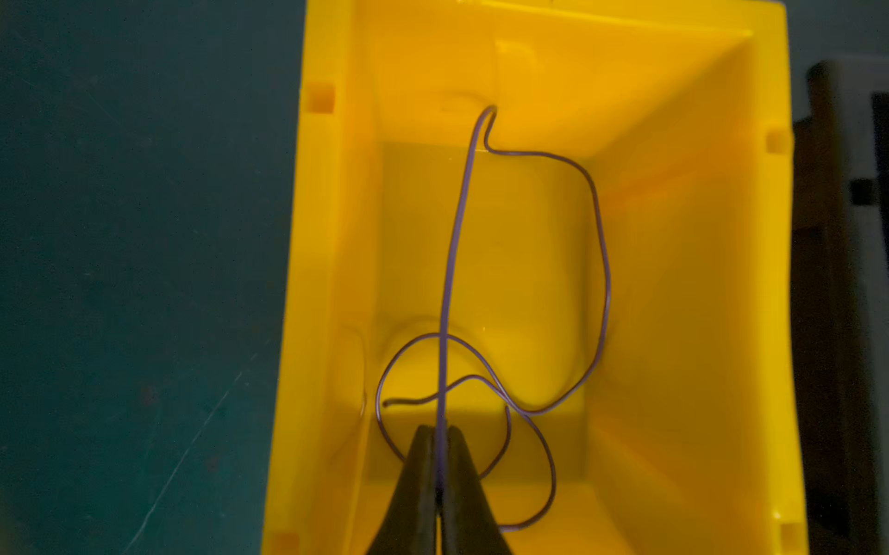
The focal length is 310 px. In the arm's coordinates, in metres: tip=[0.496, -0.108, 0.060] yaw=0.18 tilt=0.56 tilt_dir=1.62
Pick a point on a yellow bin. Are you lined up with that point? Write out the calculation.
Yellow bin: pixel (646, 87)
Going straight down, the gripper lands at: (439, 444)
Offset right in the image ≈ 0.064 m
Offset up in the image ≈ 0.103 m
Image right, in the arm's axes = (cos(yaw), sin(yaw)) = (cos(0.18), sin(0.18)) = (0.984, 0.179)
Image up, in the arm's axes = (-sin(yaw), cos(yaw)) = (-0.179, 0.984)
Move = offset right × image right + offset up × image up = 0.064 × (0.984, 0.179) + 0.103 × (-0.179, 0.984) = (0.045, 0.113) m
New position = tip + move = (0.496, -0.108) + (0.045, 0.113) = (0.541, 0.005) m
Distance to move = √(0.045² + 0.113²) = 0.122 m
Lined up (within 0.02 m)? 0.122 ≥ 0.02, so no
